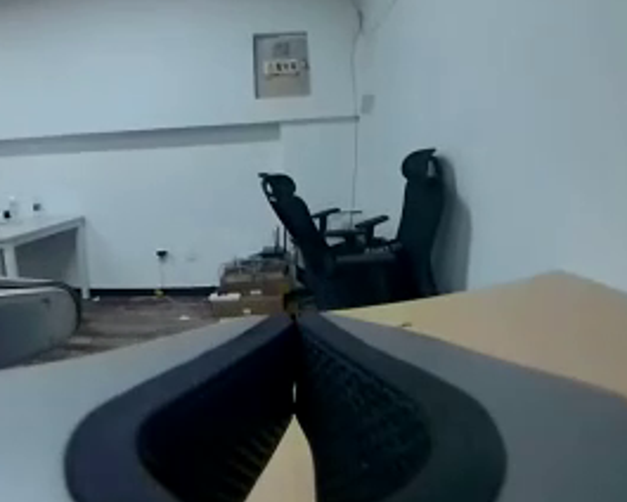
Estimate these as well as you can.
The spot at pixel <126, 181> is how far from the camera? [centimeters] 267.6 centimeters.
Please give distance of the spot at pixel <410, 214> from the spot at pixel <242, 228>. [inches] 60.0 inches.
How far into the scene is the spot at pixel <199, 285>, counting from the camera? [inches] 117.0 inches.
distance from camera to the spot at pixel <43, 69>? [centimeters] 228.1 centimeters.
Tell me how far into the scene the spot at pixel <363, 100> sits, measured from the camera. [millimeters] 2558 millimeters.
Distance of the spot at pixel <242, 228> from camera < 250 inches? Yes.
